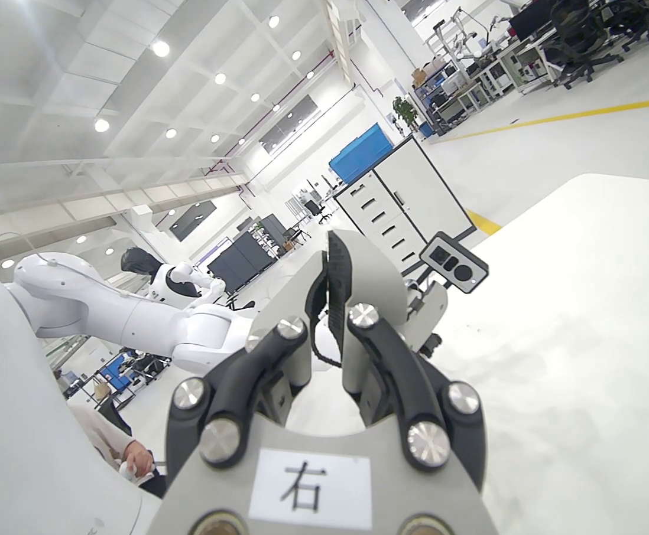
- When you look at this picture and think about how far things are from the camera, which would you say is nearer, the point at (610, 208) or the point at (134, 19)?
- the point at (610, 208)
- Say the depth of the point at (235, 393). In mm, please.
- 78 millimeters
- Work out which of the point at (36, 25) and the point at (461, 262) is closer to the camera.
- the point at (461, 262)
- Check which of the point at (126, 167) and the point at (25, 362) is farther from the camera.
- the point at (126, 167)
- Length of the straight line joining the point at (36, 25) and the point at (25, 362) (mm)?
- 4349 millimeters
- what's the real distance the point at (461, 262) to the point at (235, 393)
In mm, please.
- 290 millimeters
